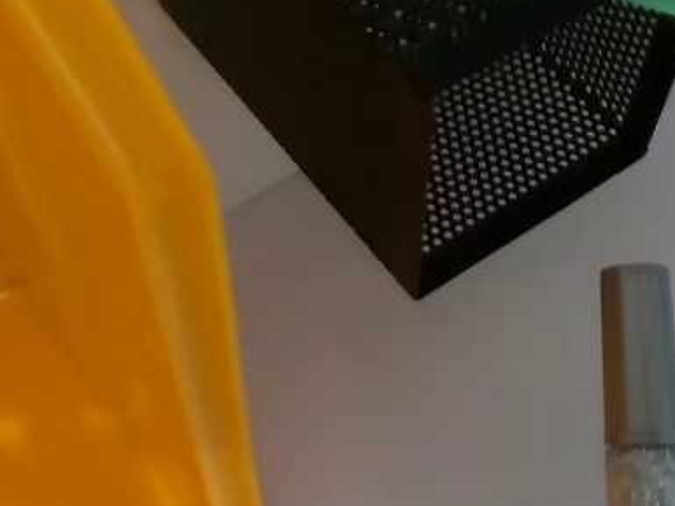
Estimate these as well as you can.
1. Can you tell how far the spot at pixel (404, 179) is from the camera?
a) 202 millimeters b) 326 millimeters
a)
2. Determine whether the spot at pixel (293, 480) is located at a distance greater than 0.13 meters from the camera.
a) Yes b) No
a)
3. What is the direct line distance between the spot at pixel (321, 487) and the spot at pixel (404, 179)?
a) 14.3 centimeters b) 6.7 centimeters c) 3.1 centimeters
a)
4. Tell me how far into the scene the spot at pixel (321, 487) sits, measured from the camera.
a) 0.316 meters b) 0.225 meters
a)
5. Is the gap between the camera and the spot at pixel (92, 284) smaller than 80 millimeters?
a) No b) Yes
a)
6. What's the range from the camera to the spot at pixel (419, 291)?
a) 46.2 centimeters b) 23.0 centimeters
b)
